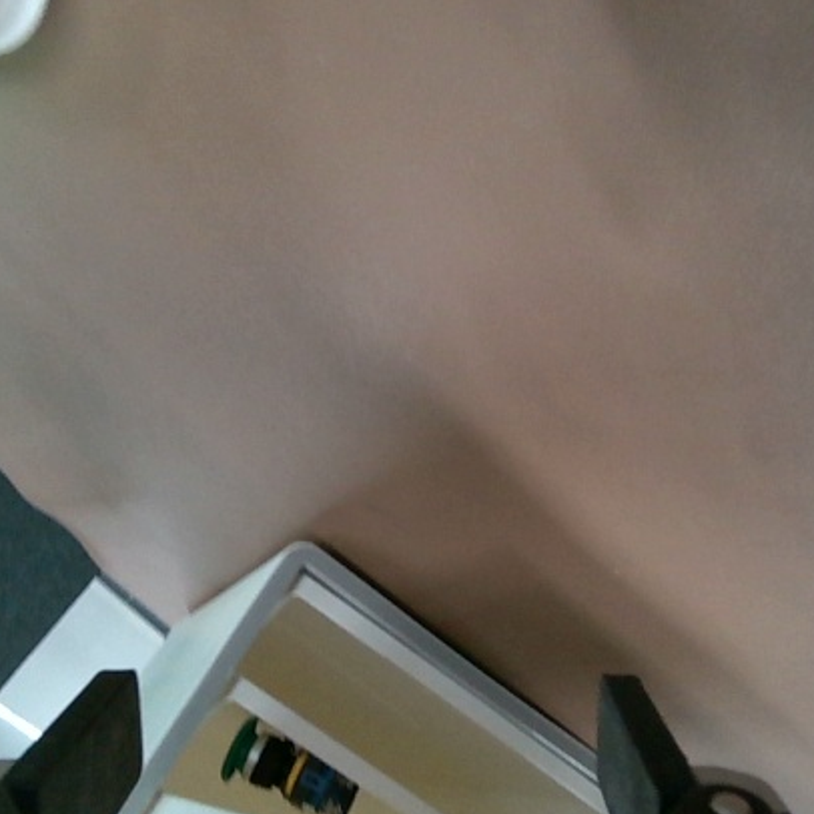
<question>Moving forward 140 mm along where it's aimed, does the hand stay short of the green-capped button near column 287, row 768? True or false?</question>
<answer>True.</answer>
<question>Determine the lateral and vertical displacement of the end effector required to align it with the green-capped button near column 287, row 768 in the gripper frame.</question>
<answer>Left 64 mm, down 160 mm.</answer>
